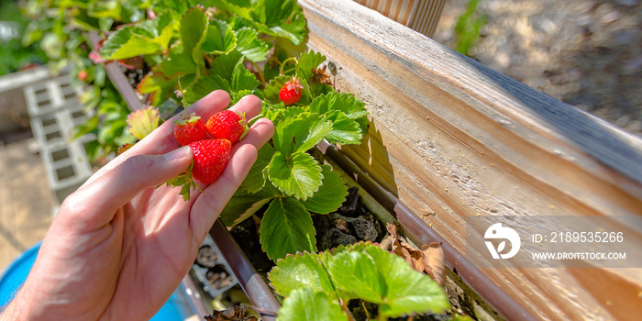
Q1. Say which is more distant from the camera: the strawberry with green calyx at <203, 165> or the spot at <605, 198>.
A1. The strawberry with green calyx at <203, 165>

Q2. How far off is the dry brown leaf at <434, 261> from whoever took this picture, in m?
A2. 0.27 m

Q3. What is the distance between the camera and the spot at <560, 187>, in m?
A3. 0.22 m

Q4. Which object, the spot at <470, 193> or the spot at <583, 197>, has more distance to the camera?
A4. The spot at <470, 193>

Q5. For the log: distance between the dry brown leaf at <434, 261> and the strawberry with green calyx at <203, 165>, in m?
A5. 0.16 m

